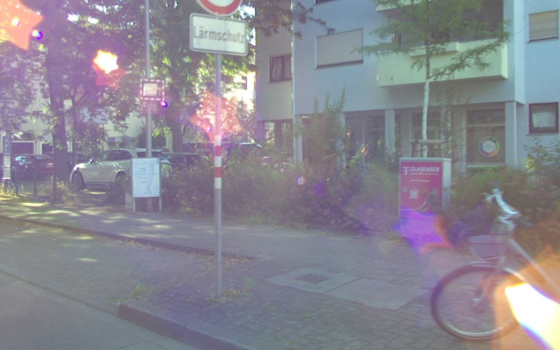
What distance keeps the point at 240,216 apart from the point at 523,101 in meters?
13.7

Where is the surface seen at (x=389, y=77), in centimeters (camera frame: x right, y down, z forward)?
(400, -348, 1788)

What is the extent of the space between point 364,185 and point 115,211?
5.73 m

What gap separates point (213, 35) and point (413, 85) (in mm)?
15363

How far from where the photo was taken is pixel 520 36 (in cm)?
1732

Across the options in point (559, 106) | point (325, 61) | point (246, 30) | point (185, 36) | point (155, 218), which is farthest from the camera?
point (325, 61)

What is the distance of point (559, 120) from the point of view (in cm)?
1772

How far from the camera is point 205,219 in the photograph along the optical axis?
9.05m

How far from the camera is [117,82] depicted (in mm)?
12258

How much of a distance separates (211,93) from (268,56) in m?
3.51

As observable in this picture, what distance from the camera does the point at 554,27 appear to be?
1765cm

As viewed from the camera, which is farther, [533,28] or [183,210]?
[533,28]

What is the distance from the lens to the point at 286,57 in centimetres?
2444

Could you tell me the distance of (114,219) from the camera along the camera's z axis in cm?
947

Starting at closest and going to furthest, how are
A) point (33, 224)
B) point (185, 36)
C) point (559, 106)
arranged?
point (185, 36) → point (33, 224) → point (559, 106)

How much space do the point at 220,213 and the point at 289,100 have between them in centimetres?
1495

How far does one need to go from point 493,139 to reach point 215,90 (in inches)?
495

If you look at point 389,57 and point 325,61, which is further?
point 325,61

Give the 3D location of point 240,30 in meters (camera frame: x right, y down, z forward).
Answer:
(-0.38, -1.32, 4.51)

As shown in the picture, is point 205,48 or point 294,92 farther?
point 294,92

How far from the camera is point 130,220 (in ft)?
30.8

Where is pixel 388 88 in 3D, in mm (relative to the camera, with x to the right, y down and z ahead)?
(4199, -3268, 19002)

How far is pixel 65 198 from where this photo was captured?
13.9 metres
